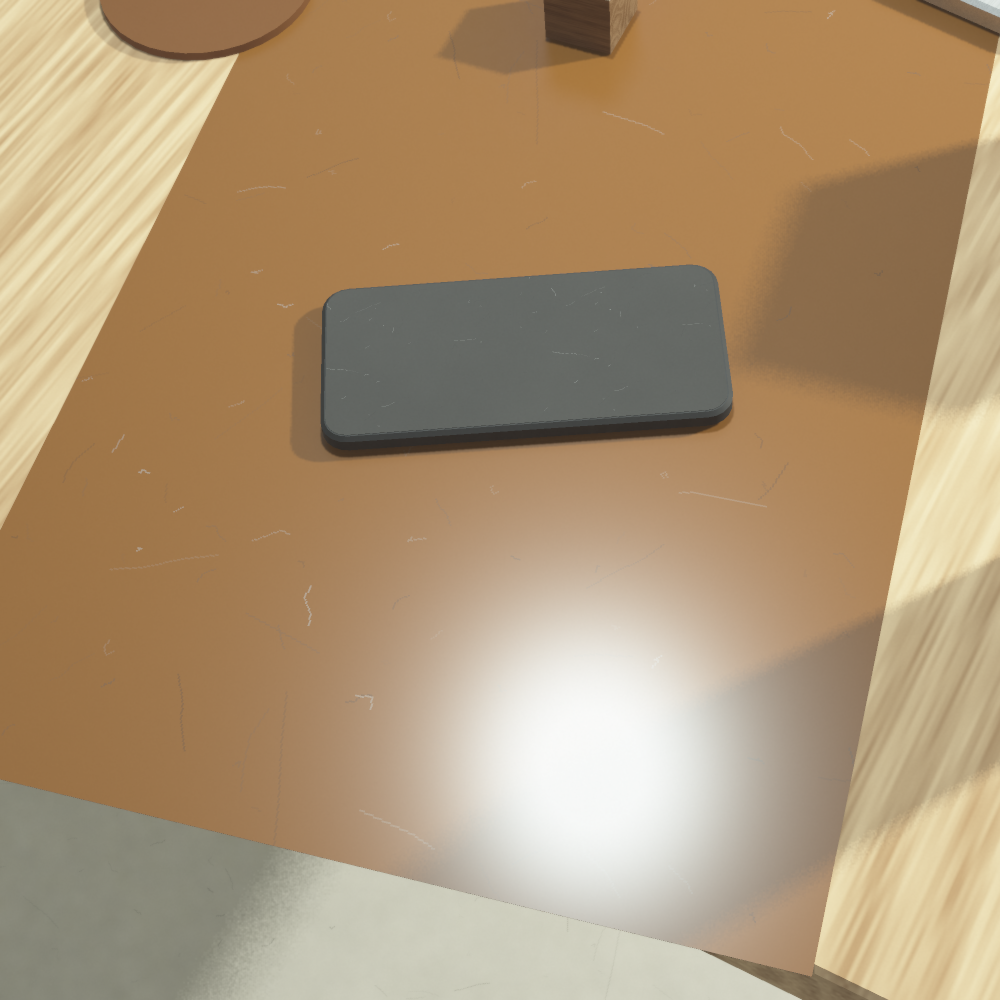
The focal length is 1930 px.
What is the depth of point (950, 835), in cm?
60.1
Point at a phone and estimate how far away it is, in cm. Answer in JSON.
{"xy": [523, 358], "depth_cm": 70.7}
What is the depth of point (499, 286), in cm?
72.7
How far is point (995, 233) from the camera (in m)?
0.737
